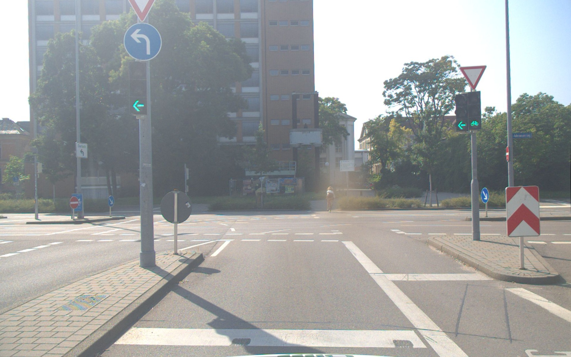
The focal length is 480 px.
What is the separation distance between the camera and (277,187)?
148 feet

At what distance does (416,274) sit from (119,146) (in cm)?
3936

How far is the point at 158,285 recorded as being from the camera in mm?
6425

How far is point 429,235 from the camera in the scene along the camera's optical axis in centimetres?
1283

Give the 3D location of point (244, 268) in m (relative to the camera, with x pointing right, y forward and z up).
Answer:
(-0.79, 8.31, -1.53)

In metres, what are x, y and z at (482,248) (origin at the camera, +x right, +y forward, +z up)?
(3.85, 9.63, -1.39)

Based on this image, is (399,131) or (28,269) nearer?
(28,269)

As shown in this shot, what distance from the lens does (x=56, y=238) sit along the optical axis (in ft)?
47.4

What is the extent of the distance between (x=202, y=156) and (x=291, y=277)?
4355 cm

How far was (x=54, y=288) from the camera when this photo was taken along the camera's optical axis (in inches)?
270

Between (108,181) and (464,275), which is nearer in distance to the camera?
(464,275)

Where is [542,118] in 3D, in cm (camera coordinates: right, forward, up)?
(1918, 3653, 417)

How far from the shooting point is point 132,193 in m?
60.3

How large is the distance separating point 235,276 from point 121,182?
56.4 meters

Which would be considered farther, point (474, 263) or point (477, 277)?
point (474, 263)

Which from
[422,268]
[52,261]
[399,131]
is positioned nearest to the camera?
[422,268]

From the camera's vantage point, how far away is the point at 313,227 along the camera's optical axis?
16.3 m

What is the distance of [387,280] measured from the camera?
7.37 meters

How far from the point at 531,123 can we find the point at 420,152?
33.5 feet

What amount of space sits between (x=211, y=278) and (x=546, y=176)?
46.5m

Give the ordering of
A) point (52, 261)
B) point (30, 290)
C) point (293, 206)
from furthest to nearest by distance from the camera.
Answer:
1. point (293, 206)
2. point (52, 261)
3. point (30, 290)

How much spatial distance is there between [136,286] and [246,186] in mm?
38907

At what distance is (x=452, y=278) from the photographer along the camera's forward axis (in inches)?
297
